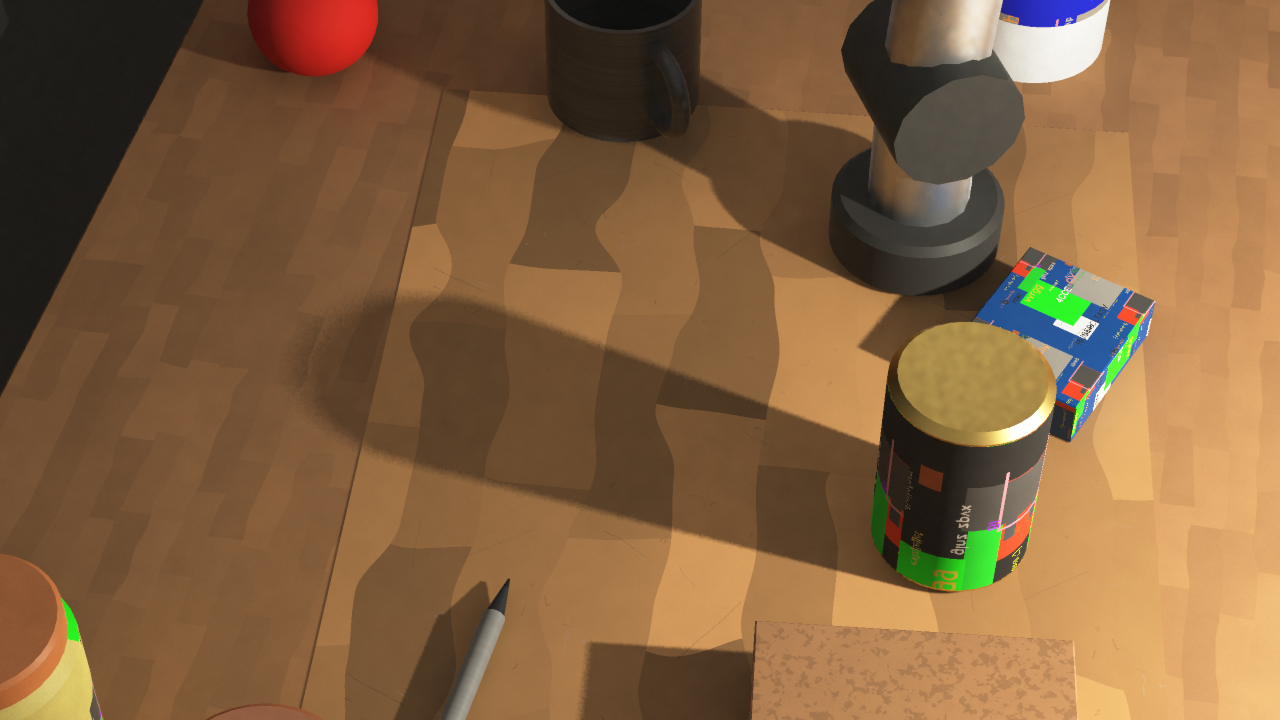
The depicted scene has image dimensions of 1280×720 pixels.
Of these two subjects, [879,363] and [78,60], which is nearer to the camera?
[879,363]

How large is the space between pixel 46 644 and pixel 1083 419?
1.680ft

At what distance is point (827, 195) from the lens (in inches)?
50.83

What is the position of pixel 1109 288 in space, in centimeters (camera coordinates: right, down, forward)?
(23.6, -3.6, 120.7)

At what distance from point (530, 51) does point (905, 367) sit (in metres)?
0.408

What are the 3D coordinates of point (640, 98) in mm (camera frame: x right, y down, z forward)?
(0, -141, 1298)

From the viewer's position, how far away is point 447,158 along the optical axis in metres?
1.310

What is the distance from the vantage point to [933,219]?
122.1 cm

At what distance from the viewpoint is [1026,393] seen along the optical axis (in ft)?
3.424

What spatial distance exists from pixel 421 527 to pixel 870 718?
0.798 feet

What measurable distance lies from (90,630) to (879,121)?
446 mm

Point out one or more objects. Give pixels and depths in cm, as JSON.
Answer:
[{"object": "can", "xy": [961, 454], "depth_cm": 103.4}, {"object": "mug", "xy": [623, 66], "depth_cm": 128.0}]

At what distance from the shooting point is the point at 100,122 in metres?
1.628

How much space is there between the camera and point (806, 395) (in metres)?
1.191

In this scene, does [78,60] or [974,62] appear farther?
[78,60]

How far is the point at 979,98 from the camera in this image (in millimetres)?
1152

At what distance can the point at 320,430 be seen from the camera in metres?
1.175
